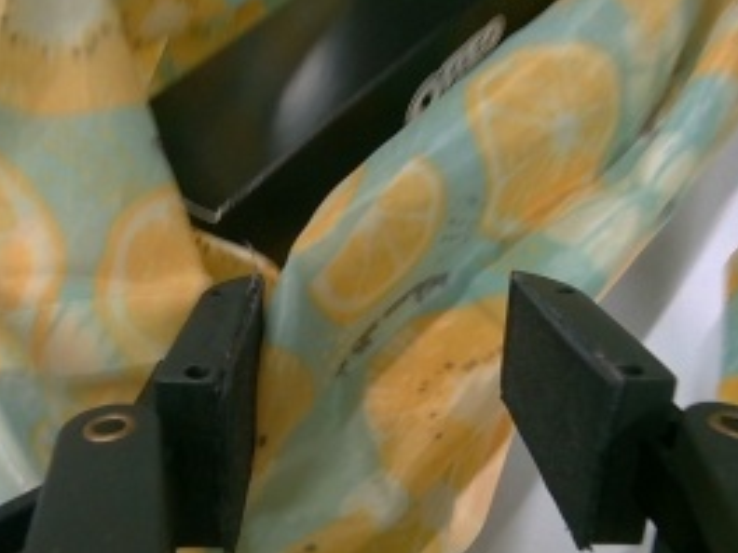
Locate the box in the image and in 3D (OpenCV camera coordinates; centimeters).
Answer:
(348, 79), at (-0.5, -4.8, 15.0)

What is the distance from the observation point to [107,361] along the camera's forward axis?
9.2 centimetres

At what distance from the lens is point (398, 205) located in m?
0.128

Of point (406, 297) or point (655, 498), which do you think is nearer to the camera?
point (655, 498)

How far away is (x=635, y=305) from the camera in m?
0.164

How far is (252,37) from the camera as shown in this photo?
0.540 feet

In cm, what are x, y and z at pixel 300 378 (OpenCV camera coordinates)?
(-1.2, 1.7, 10.3)

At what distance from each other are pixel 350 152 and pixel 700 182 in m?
0.108

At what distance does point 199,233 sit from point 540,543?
0.100 m

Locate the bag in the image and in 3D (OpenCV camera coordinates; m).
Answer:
(389, 300), at (0.004, 0.005, 0.125)

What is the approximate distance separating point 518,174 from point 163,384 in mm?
97

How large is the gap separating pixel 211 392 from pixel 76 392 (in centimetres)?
3.5

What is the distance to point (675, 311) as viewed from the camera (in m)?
0.161

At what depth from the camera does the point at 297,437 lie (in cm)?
11.4

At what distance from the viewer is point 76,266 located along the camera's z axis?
0.309 ft

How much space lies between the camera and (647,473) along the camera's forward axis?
2.89 inches

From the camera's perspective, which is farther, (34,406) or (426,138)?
(426,138)

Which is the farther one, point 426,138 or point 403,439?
point 426,138

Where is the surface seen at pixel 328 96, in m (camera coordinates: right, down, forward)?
(-0.010, -0.044, 0.148)
